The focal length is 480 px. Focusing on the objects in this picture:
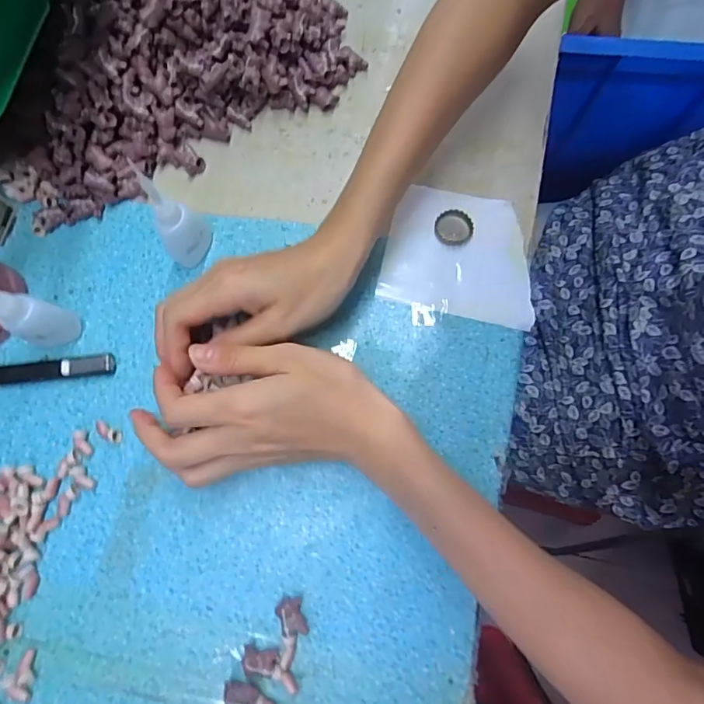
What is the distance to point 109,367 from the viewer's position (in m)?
0.33

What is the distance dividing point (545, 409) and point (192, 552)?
350 millimetres

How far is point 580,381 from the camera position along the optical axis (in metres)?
0.48

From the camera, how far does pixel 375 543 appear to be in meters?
0.31

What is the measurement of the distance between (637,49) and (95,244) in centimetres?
52.3

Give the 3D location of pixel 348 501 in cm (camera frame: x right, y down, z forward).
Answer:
(-0.2, 10.0, 31.8)

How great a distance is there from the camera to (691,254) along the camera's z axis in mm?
384

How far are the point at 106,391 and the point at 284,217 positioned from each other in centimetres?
18.4

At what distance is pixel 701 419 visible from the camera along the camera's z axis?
1.387 ft

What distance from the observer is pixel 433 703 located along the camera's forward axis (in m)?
0.29

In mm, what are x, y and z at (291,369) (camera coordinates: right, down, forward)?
(-35, 10, 270)

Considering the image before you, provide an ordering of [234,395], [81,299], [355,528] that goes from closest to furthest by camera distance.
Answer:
1. [234,395]
2. [355,528]
3. [81,299]

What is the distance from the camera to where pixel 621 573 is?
0.94m

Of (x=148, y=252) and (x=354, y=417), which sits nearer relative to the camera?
(x=354, y=417)

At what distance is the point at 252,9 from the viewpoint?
363mm

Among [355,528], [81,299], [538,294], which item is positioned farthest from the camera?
[538,294]

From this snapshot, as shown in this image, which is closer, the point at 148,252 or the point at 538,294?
the point at 148,252

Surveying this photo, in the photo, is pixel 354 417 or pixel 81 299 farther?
pixel 81 299

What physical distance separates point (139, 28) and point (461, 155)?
0.850 feet

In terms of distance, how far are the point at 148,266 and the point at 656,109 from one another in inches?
21.88

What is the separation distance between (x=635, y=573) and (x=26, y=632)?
1.03m

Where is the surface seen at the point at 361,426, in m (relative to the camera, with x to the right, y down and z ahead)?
(0.006, 0.042, 0.269)

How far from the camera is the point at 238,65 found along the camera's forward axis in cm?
35.9
